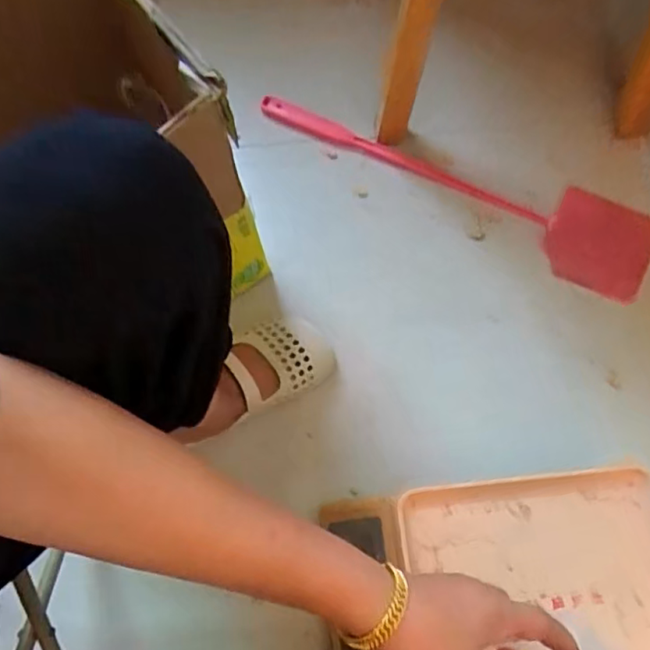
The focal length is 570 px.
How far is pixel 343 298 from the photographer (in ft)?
2.334

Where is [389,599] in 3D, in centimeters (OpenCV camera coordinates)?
(3.4, 14.6, 29.3)

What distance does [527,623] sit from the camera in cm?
33.4

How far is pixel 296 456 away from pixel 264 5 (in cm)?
76.2

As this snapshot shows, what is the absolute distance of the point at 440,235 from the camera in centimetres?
73.7

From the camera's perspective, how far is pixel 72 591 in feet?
1.831

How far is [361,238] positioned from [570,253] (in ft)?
0.845

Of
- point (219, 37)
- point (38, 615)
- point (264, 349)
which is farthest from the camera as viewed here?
point (219, 37)

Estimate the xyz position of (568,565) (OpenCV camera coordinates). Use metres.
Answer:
(0.214, 0.212, 0.493)

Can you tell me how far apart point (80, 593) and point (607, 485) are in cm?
52.1

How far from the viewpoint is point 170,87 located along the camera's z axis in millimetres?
595

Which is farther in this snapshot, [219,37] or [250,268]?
[219,37]

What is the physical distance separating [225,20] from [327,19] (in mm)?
181

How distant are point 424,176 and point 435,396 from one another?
0.300 metres

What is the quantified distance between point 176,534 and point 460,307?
504 millimetres

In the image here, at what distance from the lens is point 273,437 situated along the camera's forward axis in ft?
2.090

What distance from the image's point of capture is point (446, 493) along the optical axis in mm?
510

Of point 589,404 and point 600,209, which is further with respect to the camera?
point 600,209

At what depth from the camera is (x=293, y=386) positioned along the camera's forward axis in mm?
643

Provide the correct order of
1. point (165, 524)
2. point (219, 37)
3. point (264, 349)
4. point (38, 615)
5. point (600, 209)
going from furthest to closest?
1. point (219, 37)
2. point (600, 209)
3. point (264, 349)
4. point (38, 615)
5. point (165, 524)

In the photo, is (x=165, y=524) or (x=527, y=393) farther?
(x=527, y=393)

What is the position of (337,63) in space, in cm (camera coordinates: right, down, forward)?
(2.2, -46.7, 108.5)

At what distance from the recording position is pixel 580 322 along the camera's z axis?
67.6cm
